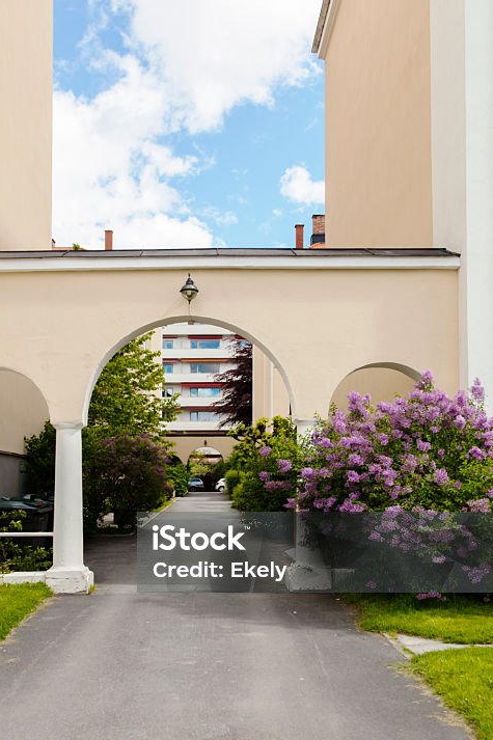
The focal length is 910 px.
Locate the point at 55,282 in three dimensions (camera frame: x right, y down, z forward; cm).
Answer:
(-261, -119, 1240)

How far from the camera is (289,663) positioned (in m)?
8.01

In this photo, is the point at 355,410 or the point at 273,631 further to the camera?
the point at 355,410

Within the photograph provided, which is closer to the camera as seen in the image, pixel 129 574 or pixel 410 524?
pixel 410 524

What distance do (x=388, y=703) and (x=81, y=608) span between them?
4904mm

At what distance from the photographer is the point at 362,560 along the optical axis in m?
10.9

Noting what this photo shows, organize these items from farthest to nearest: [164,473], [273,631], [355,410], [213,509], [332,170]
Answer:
[213,509]
[332,170]
[164,473]
[355,410]
[273,631]

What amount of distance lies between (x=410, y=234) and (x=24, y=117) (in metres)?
9.30

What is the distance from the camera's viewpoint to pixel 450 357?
40.8 ft

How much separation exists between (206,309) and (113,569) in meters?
4.63

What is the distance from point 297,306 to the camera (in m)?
12.4

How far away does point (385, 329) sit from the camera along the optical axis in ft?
40.9

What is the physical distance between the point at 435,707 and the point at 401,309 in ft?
22.0

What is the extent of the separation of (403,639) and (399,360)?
446 cm

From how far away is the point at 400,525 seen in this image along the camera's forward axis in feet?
32.5

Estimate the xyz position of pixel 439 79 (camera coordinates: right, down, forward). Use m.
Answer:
(2.90, -4.37, 13.88)

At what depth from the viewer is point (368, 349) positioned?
489 inches

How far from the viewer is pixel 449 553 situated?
33.4 feet

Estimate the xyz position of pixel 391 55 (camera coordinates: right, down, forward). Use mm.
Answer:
(2716, -5888, 17260)

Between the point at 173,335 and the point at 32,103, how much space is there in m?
52.5

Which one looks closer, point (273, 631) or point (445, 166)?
point (273, 631)

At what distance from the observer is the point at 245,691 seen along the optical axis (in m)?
7.09

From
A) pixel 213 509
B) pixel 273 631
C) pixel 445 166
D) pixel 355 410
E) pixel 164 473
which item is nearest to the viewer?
pixel 273 631
